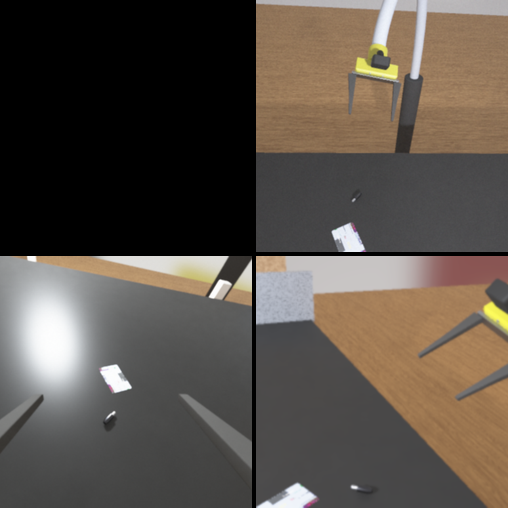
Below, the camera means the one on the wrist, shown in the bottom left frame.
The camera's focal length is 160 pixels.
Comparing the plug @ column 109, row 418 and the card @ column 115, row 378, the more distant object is the card.
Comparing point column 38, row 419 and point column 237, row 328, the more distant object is point column 237, row 328.
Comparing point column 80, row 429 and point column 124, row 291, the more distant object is point column 124, row 291.
